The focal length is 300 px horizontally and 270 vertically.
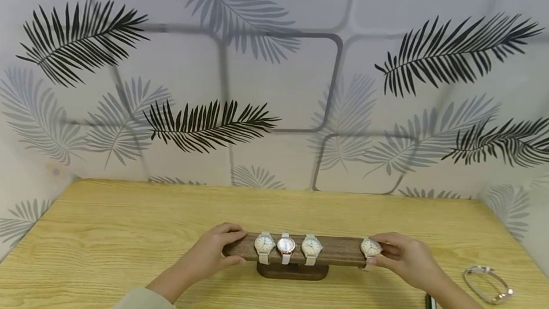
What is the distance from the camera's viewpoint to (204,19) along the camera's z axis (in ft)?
1.540

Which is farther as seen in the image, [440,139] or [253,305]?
[440,139]

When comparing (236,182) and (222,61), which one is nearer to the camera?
(222,61)

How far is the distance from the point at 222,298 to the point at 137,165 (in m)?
0.393

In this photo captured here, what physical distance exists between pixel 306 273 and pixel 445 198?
17.08 inches

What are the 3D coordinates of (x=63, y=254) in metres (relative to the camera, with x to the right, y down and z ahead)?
(-0.394, 0.206, 0.523)

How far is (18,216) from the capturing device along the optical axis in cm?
55.1

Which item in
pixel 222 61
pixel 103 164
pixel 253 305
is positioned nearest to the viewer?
pixel 253 305

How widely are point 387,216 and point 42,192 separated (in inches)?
29.49

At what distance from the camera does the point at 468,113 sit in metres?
0.549

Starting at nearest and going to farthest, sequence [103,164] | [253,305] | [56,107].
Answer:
[253,305], [56,107], [103,164]

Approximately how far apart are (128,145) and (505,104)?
727mm

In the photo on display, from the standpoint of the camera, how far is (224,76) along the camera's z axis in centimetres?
53.6

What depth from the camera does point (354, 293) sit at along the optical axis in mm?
504

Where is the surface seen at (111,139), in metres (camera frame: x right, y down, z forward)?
(-0.350, -0.036, 0.629)

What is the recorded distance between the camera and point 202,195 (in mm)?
684

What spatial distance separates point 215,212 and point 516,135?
0.609m

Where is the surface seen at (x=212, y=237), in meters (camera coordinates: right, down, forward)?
(-0.091, 0.135, 0.426)

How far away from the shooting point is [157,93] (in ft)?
1.843

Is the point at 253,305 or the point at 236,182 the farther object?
the point at 236,182

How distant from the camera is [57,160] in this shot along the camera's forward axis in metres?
0.649

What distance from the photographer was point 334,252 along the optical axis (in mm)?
483

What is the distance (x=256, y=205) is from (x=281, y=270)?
19.6 cm
